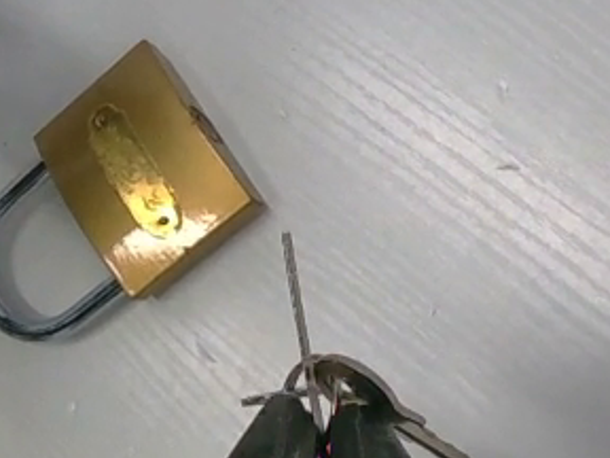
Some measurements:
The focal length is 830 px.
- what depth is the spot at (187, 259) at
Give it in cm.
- 25.7 cm
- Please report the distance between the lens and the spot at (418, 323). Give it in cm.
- 24.1 cm
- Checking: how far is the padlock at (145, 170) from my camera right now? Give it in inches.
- 10.2 in
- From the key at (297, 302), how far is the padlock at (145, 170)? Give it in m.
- 0.062 m
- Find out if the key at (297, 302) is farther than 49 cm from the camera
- no
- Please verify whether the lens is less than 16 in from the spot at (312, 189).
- yes
